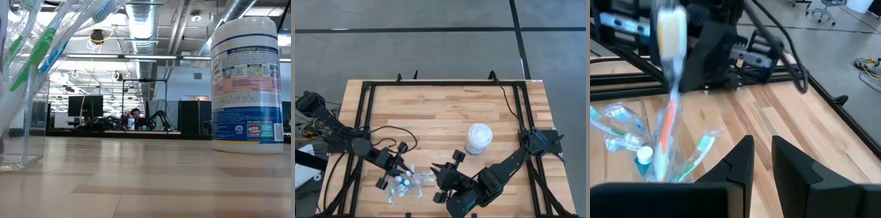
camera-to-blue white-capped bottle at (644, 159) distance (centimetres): 30.3
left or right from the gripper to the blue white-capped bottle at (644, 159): left
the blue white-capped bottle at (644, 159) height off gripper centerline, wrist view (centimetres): down by 12.2
